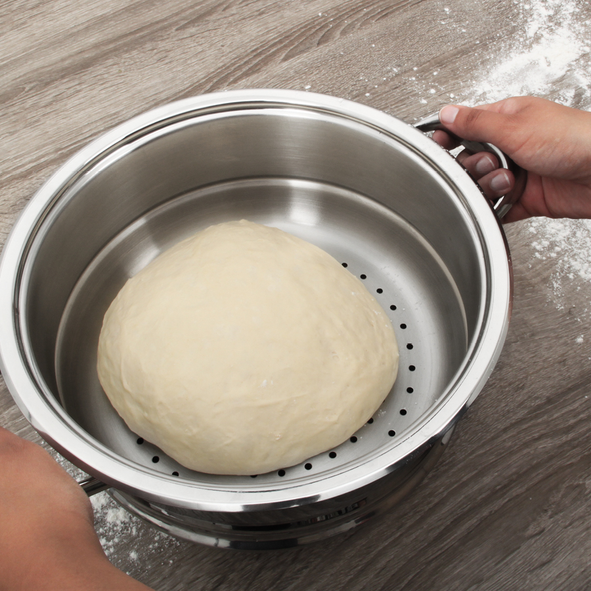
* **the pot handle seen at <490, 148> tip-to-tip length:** 8.8 centimeters
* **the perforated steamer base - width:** 31.2 centimeters
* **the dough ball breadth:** 19.2 centimeters
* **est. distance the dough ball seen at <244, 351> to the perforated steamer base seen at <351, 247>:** 16.5 centimeters
